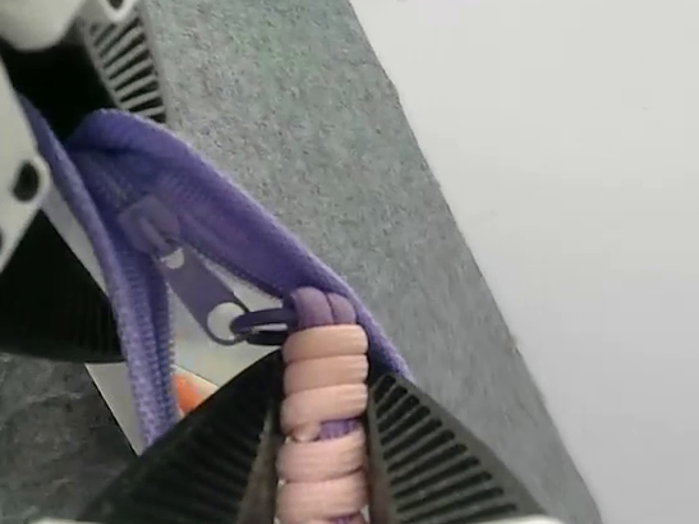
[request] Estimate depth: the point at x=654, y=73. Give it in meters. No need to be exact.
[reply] 0.45 m from the camera.
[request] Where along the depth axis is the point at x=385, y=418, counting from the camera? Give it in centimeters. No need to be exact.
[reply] Maybe 9 cm.
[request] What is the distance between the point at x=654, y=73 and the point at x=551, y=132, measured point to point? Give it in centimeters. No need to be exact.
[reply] That's roughly 10 cm.
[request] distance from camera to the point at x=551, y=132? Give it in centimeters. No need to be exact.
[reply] That's 52 cm.
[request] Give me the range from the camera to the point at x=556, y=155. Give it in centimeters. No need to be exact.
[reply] Around 52 cm.
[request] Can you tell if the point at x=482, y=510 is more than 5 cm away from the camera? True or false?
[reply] true
